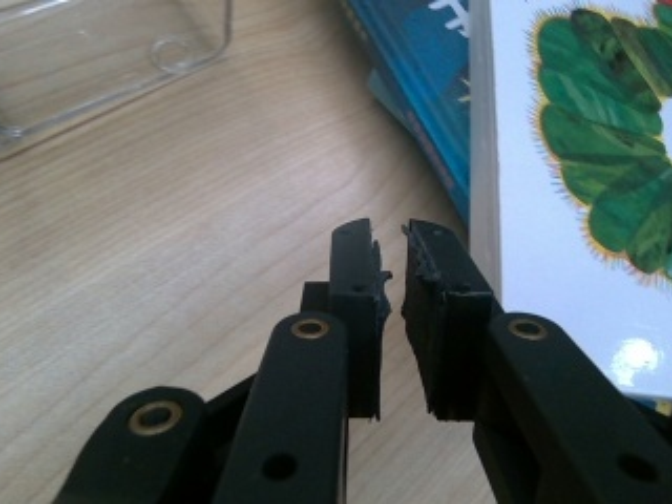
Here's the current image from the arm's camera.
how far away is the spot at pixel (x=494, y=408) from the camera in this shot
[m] 0.074 m
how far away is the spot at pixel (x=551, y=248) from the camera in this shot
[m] 0.121 m
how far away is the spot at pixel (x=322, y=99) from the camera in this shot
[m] 0.173 m
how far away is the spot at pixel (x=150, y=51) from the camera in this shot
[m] 0.164 m
